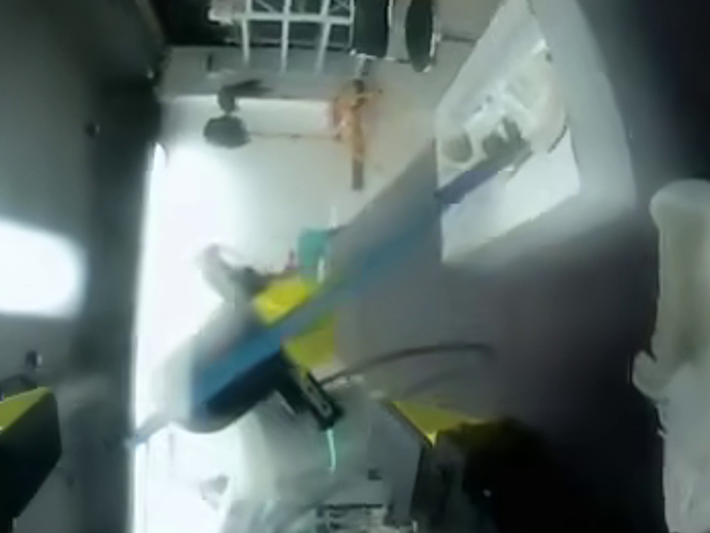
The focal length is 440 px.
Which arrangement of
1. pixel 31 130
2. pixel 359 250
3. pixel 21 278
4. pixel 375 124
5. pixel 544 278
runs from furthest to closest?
pixel 375 124, pixel 21 278, pixel 31 130, pixel 359 250, pixel 544 278

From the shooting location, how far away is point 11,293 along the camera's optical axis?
2.84 metres

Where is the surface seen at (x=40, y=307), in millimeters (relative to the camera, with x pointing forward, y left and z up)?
(3281, 2890, -435)

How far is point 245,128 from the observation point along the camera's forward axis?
468.9 centimetres

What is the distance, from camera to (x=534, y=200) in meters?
0.61

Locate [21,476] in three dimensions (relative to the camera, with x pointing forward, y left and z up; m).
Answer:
(0.073, 0.075, -0.054)

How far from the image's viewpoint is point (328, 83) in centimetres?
474.0

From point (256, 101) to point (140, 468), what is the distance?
14.551ft

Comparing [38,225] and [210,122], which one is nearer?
[38,225]

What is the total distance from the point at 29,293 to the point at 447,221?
386.7 cm

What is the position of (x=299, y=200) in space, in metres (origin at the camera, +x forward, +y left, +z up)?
(4.709, 0.602, 0.719)

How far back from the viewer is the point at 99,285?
435.3 cm

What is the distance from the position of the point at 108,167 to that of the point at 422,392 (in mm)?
4753

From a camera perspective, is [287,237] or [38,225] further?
[287,237]

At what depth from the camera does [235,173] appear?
4668mm

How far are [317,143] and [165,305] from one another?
2515 mm

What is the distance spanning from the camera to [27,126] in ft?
8.84

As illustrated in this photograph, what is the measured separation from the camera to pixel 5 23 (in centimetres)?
199.2

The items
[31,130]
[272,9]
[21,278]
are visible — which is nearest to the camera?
[31,130]

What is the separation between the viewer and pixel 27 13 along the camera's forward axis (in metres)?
2.19

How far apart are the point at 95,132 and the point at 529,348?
4.77m

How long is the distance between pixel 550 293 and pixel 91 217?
4956 mm

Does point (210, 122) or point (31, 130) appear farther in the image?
point (210, 122)
